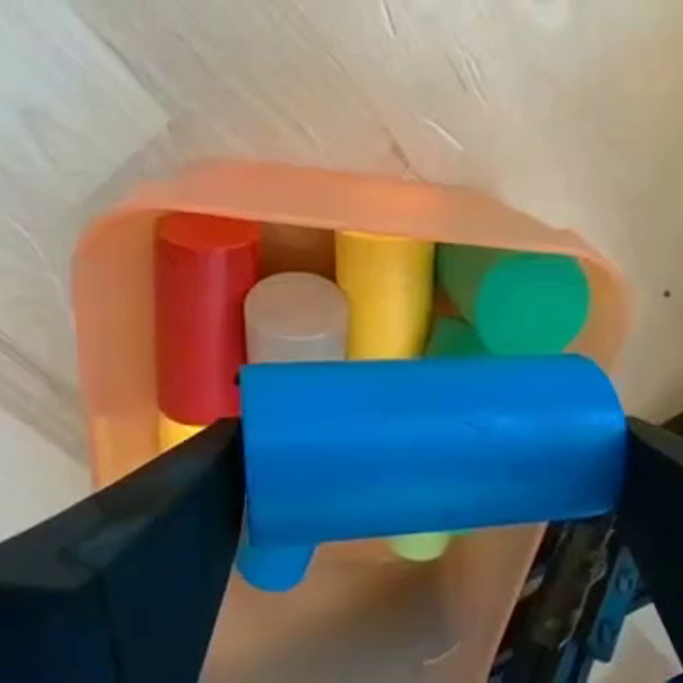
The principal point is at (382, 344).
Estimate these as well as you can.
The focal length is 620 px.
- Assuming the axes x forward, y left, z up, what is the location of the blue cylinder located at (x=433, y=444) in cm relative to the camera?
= (9.2, -0.8, -1.6)
